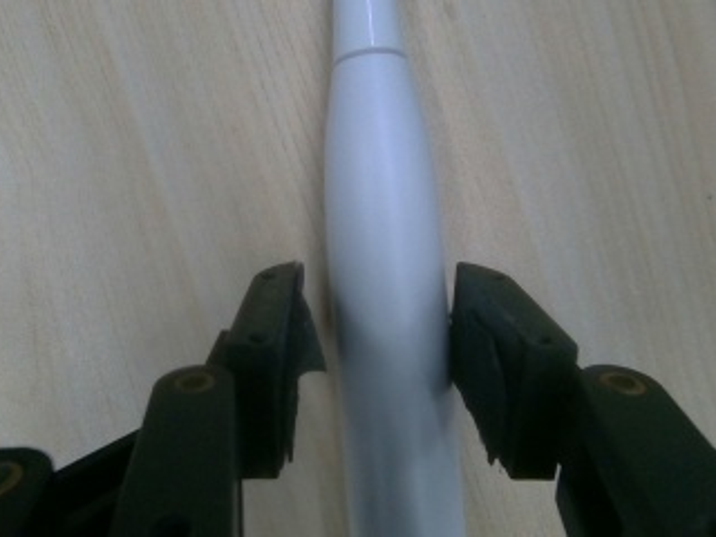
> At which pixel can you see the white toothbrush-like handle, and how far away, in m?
(385, 224), 0.09m
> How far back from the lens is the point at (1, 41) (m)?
0.11m
